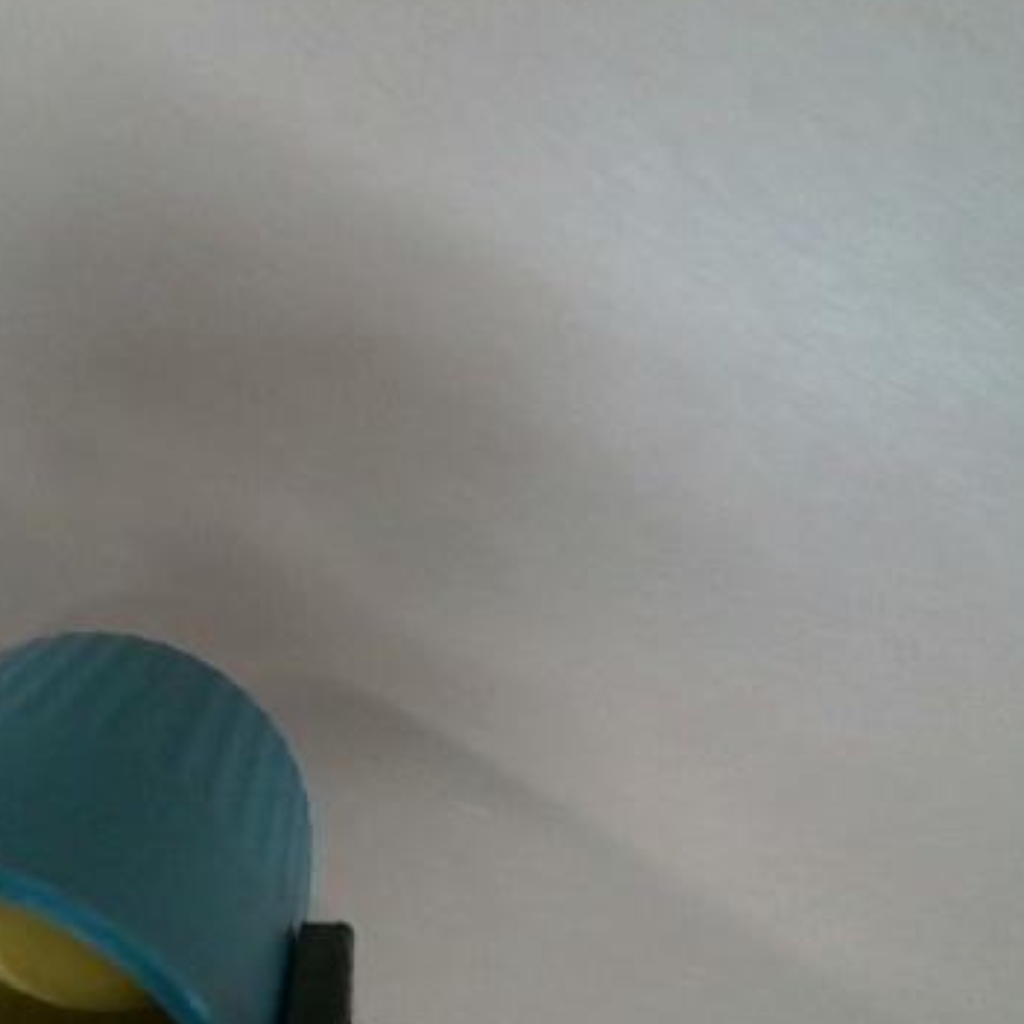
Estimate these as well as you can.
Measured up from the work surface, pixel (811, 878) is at 0.0 cm.
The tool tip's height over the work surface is 8.3 cm.
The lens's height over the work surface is 22.4 cm.
